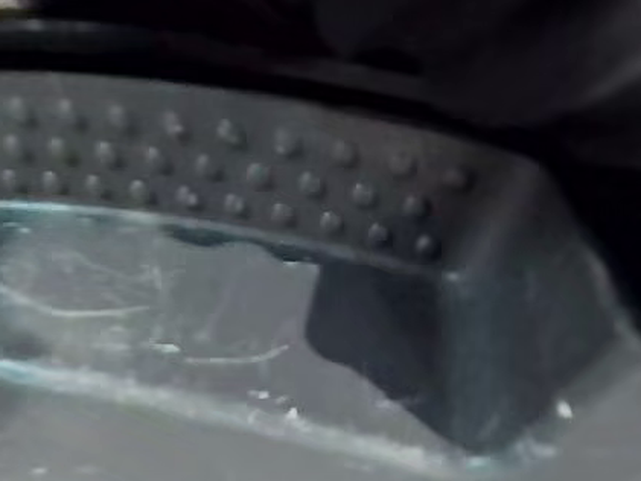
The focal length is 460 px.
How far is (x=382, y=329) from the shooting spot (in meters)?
0.08

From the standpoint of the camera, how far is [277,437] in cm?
7.2

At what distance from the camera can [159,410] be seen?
76 mm

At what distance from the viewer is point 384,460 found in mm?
68

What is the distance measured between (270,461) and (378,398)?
0.02 metres

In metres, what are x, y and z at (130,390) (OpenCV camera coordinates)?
(-0.032, 0.025, 0.078)

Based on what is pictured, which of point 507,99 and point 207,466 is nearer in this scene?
point 507,99

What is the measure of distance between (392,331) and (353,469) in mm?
24

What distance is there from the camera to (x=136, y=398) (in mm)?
77

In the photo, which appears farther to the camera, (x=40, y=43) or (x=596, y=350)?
(x=40, y=43)

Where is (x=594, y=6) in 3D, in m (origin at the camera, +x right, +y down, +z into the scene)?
(0.024, -0.020, 0.041)

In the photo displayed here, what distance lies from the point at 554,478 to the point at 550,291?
0.092ft

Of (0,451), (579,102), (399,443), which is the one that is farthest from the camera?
(0,451)

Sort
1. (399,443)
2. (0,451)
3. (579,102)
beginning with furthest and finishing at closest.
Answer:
(0,451), (399,443), (579,102)

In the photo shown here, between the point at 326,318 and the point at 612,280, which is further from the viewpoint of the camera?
the point at 326,318

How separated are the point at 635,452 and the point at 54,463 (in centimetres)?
10.0

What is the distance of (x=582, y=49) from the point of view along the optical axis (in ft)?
0.15

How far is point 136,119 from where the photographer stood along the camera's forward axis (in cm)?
8.0

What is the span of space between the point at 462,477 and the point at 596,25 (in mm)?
61

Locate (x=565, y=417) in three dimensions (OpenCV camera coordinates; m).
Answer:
(0.032, 0.023, 0.055)

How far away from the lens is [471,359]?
70mm

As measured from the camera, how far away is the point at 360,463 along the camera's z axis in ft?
0.23

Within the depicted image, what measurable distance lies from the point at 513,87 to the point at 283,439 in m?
0.06
